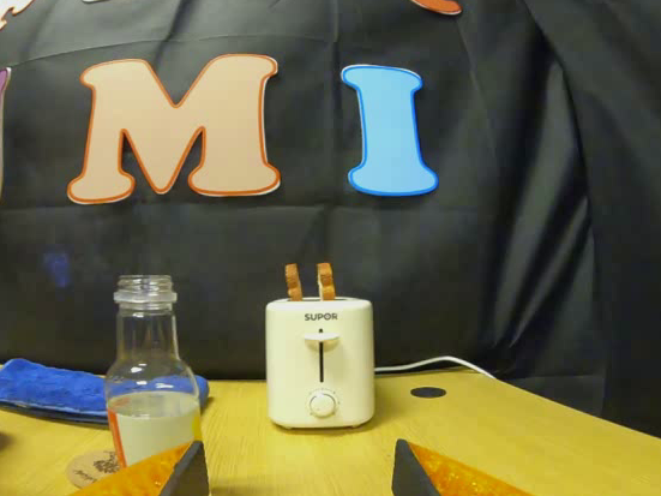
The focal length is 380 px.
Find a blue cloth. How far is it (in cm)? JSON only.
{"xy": [30, 384], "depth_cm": 40.9}
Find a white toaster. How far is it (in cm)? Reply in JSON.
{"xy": [318, 328], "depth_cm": 42.9}
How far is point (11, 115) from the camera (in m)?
0.558
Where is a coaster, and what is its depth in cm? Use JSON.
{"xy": [94, 462], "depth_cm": 30.1}
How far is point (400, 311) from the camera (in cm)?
67.5
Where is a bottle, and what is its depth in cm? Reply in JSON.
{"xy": [146, 382], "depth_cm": 21.4}
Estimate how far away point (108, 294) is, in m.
0.632
